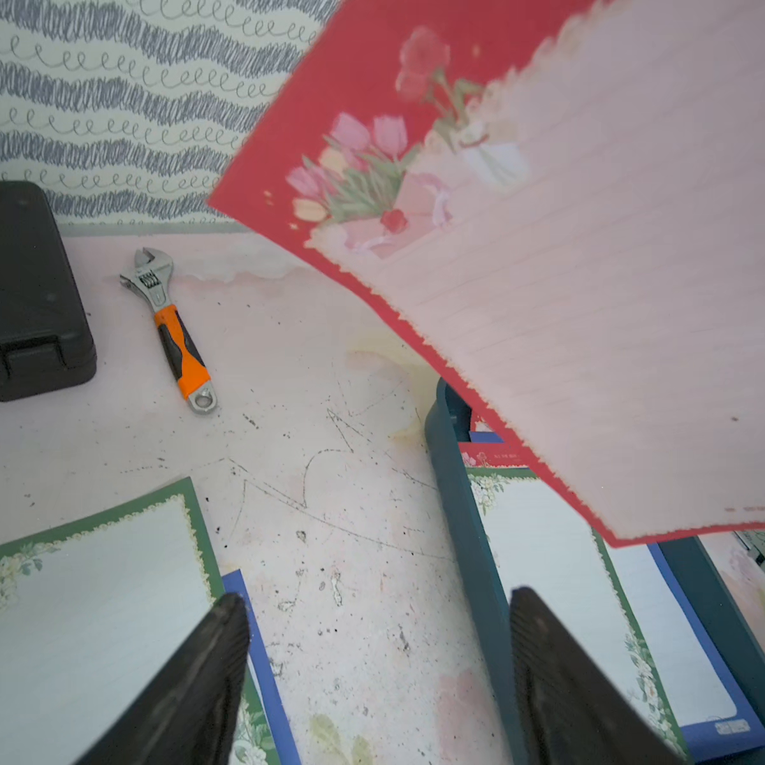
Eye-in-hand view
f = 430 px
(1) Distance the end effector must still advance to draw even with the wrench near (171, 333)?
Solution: Roughly 32 cm ahead of the tips.
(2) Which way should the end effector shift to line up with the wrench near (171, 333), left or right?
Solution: Hmm, left.
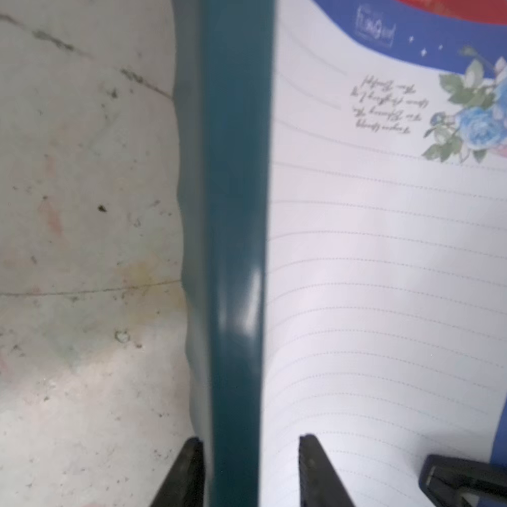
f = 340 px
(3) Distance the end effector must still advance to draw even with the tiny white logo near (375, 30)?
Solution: Roughly 6 cm ahead of the tips.
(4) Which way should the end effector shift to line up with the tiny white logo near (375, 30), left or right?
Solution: Hmm, right.
